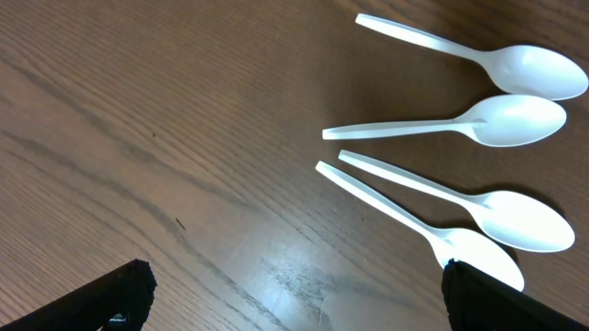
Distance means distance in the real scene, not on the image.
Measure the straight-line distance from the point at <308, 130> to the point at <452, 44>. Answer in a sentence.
A straight line from the point at <308, 130> to the point at <452, 44> would be 12.9 cm long.
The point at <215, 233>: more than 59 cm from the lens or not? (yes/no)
No
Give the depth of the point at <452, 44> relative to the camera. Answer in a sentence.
Along the camera's viewing axis, the point at <452, 44> is 23.9 cm out.
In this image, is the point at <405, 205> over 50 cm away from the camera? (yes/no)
No
